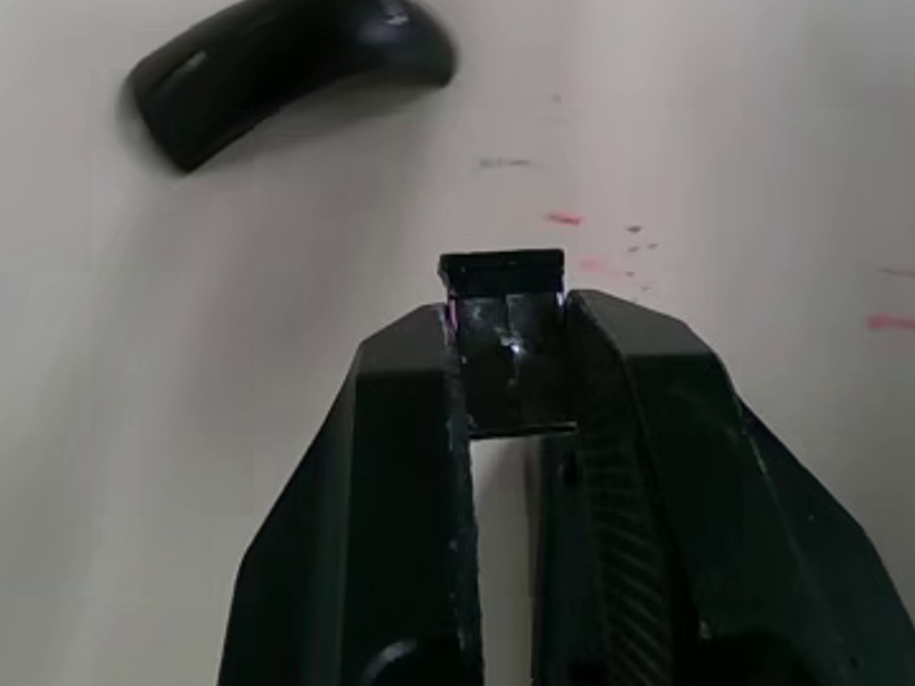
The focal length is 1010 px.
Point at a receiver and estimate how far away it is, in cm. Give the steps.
Position in the image: (499, 311)
Edges: (501, 253), (511, 436)
Apparent span = sqrt((511 - 501)^2 + (436 - 253)^2) = 183 px
Actual span: about 1.9 cm
Distance from the camera = focal length * actual span / apparent span = 1010 * 1.9 / 183 = 10.5 cm
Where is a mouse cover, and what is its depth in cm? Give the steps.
Position in the image: (285, 67)
Edges: (133, 112), (429, 13)
Apparent span = sqrt((429 - 133)^2 + (112 - 13)^2) = 312 px
Actual span: about 10.0 cm
Distance from the camera = focal length * actual span / apparent span = 1010 * 10.0 / 312 = 32.4 cm
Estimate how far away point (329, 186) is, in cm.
30.6
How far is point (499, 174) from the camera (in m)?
0.309
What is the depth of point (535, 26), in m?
0.356
